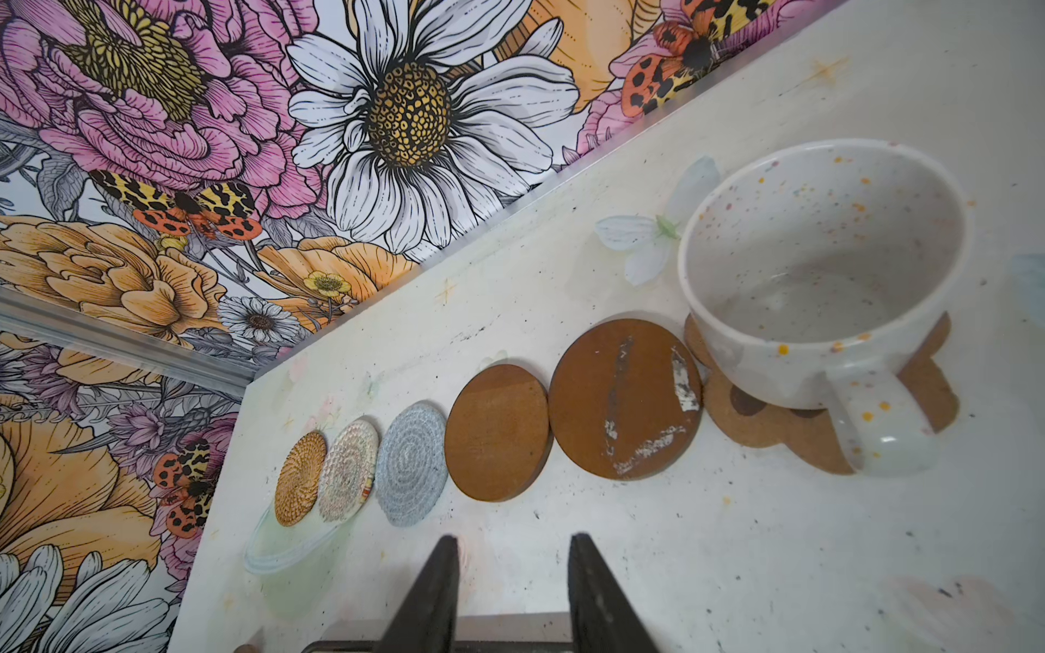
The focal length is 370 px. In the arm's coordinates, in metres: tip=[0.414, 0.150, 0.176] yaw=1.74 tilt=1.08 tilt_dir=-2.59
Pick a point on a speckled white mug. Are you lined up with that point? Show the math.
Speckled white mug: at (825, 248)
Going straight down, the gripper lands at: (673, 553)
Offset right in the image ≈ 0.115 m
Offset up in the image ≈ 0.135 m
Image right, in the arm's axes = (cos(yaw), sin(yaw)) = (cos(1.74), sin(1.74)) = (-0.168, 0.986)
Image up, in the arm's axes = (-sin(yaw), cos(yaw)) = (-0.986, -0.168)
Move = offset right · image right + offset up · image up = 0.115 · (-0.168, 0.986) + 0.135 · (-0.986, -0.168) = (-0.152, 0.091) m
Target = tip + move = (0.414, 0.150) + (-0.152, 0.091) = (0.262, 0.241) m
Distance to move = √((-0.152)² + 0.091²) = 0.177 m
Lined up (within 0.02 m)? 0.177 ≥ 0.02, so no
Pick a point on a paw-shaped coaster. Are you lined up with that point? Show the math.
Paw-shaped coaster: at (760, 425)
Going straight down, the gripper lands at: (673, 553)
Offset right in the image ≈ 0.062 m
Offset up in the image ≈ 0.060 m
Image right, in the arm's axes = (cos(yaw), sin(yaw)) = (cos(1.74), sin(1.74)) = (-0.168, 0.986)
Image up, in the arm's axes = (-sin(yaw), cos(yaw)) = (-0.986, -0.168)
Move = offset right · image right + offset up · image up = 0.062 · (-0.168, 0.986) + 0.060 · (-0.986, -0.168) = (-0.070, 0.051) m
Target = tip + move = (0.414, 0.150) + (-0.070, 0.051) = (0.344, 0.201) m
Distance to move = √((-0.070)² + 0.051²) = 0.087 m
Lined up (within 0.02 m)? 0.087 ≥ 0.02, so no
